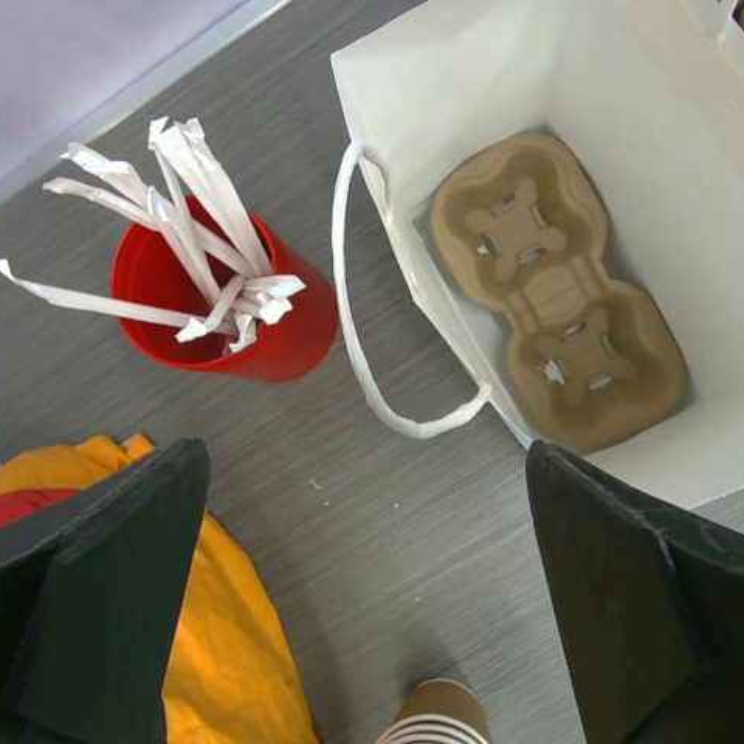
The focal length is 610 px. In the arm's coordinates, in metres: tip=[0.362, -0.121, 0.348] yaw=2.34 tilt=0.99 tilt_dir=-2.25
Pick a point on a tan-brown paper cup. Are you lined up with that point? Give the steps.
Tan-brown paper cup: pixel (442, 712)
Going straight down, the gripper lands at: (448, 442)
Gap right in the picture ~ -0.001 m
Gap up in the picture ~ -0.171 m
Picture right, in the arm's axes = (cos(yaw), sin(yaw)) = (cos(2.34), sin(2.34)) = (-0.696, 0.718)
Picture up, in the arm's axes = (-sin(yaw), cos(yaw)) = (-0.718, -0.696)
Move = gap right * picture right + gap up * picture up = -0.001 * (-0.696, 0.718) + (-0.171) * (-0.718, -0.696) = (0.123, 0.118) m
Target = tip + move = (0.362, -0.121) + (0.123, 0.118) = (0.485, -0.003) m
Length of the move = sqrt(0.123**2 + 0.118**2) = 0.170 m
Lined up (within 0.02 m)? 0.170 >= 0.02, so no
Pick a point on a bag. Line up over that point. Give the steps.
Bag: pixel (704, 148)
Going straight down, the gripper lands at: (448, 442)
Gap right in the picture ~ 0.123 m
Gap up in the picture ~ 0.126 m
Picture right, in the arm's axes = (cos(yaw), sin(yaw)) = (cos(2.34), sin(2.34)) = (-0.696, 0.718)
Picture up, in the arm's axes = (-sin(yaw), cos(yaw)) = (-0.718, -0.696)
Move = gap right * picture right + gap up * picture up = 0.123 * (-0.696, 0.718) + 0.126 * (-0.718, -0.696) = (-0.176, 0.001) m
Target = tip + move = (0.362, -0.121) + (-0.176, 0.001) = (0.186, -0.120) m
Length of the move = sqrt((-0.176)**2 + 0.001**2) = 0.176 m
Lined up before the move (within 0.02 m)? 0.176 >= 0.02, so no
